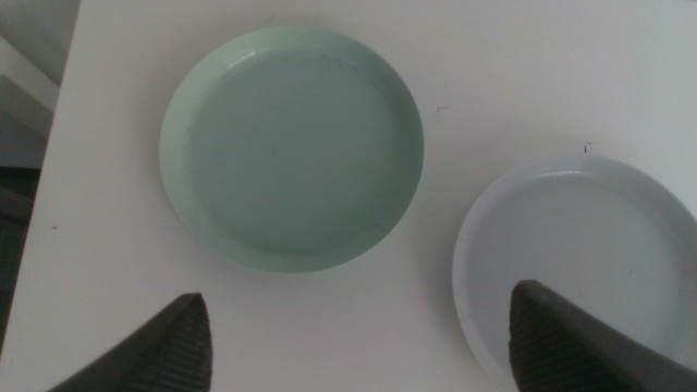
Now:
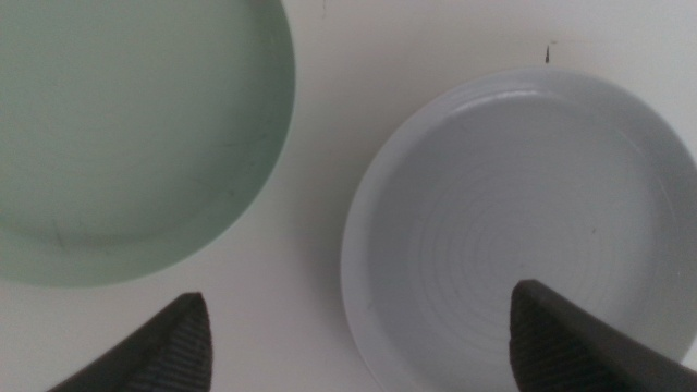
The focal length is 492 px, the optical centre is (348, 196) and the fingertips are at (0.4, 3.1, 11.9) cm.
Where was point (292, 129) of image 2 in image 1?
[420, 184]
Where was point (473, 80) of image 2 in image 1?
[535, 159]
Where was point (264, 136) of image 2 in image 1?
[399, 190]
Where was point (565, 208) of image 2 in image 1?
[608, 254]
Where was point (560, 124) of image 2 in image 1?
[598, 193]
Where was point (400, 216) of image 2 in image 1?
[489, 250]
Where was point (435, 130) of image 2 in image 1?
[510, 193]
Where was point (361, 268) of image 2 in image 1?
[464, 285]
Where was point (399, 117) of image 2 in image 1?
[485, 183]
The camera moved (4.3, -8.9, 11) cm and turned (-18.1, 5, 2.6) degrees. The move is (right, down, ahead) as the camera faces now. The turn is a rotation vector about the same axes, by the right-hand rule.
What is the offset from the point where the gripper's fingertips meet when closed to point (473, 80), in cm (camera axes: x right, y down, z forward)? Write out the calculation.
In image 1: (535, 159)
Lens distortion: small
Corrected for the turn = (535, 159) rotated by (18.1, -5, -2.6) degrees = (494, -11)
Disparity in y = -11 - 80 = -91 px
Pixels from centre = -11 - 196 = -207 px
Depth = (focal length * move down - pixels from centre * move ahead) / disparity = (492 * (-8.9) - (-207) * 11) / (-91) = (-4378.8 - (-2277)) / (-91) = -2101.8 / (-91) = 23.1 cm
Right of the camera = (x - centre x) * depth / focal length = (473 - 348) * 23.1 / 492 = 5.9 cm
Down from the camera = (y - centre y) * depth / focal length = (80 - 196) * 23.1 / 492 = -5.4 cm
Offset = (right, down, depth) - fingertips = (5.9, -5.4, 23.1) - (0.4, 3.1, 11.9) = (5.5, -8.5, 11.2) cm
Is that point where the fingertips would close? no
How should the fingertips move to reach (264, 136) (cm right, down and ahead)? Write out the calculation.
In image 1: (399, 190)
Lens distortion: small
Corrected for the turn = (399, 190) rotated by (18.1, -5, -2.6) degrees = (353, 27)
Disparity in y = 27 - 136 = -109 px
Pixels from centre = 27 - 196 = -169 px
Depth = (focal length * move down - pixels from centre * move ahead) / disparity = (492 * (-8.9) - (-169) * 11) / (-109) = (-4378.8 - (-1859)) / (-109) = -2519.8 / (-109) = 23.1 cm
Right of the camera = (x - centre x) * depth / focal length = (264 - 348) * 23.1 / 492 = -3.9 cm
Down from the camera = (y - centre y) * depth / focal length = (136 - 196) * 23.1 / 492 = -2.8 cm
Offset = (right, down, depth) - fingertips = (-3.9, -2.8, 23.1) - (0.4, 3.1, 11.9) = (-4.3, -5.9, 11.2) cm
Is that point where the fingertips would close? no
